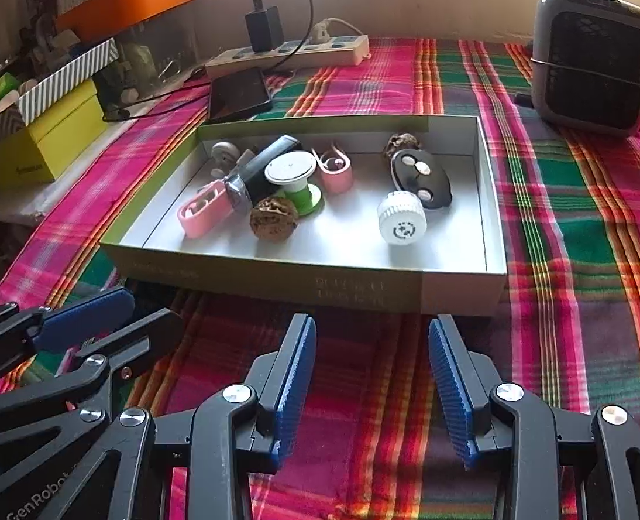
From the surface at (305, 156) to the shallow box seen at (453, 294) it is 134 mm.
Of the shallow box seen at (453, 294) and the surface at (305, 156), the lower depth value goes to the shallow box seen at (453, 294).
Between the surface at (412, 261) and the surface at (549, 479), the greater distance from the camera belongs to the surface at (412, 261).
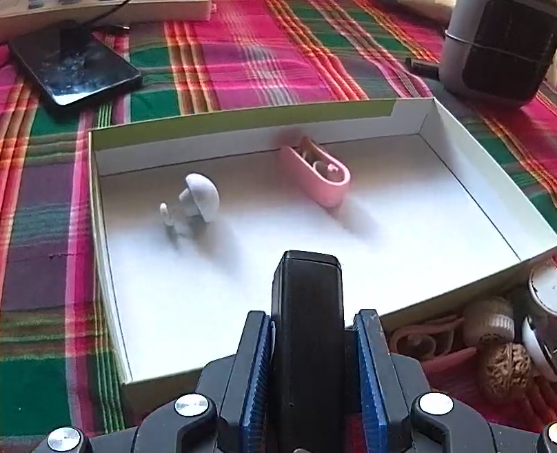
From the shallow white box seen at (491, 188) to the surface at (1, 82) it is 396 mm.
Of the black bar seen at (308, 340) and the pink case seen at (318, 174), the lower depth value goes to the black bar.
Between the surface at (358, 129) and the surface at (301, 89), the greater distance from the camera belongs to the surface at (301, 89).
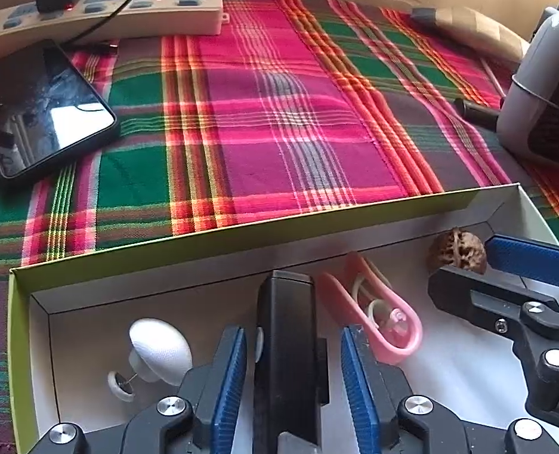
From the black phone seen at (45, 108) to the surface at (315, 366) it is 207 mm.
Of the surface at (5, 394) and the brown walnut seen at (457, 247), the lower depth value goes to the surface at (5, 394).
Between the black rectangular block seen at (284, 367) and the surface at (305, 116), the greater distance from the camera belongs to the surface at (305, 116).
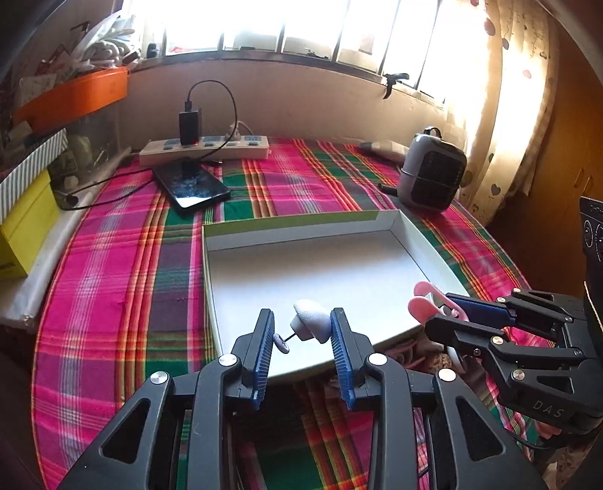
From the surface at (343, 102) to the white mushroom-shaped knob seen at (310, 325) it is 595 mm.
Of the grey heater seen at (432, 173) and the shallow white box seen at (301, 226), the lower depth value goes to the shallow white box.
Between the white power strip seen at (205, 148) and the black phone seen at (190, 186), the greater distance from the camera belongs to the white power strip.
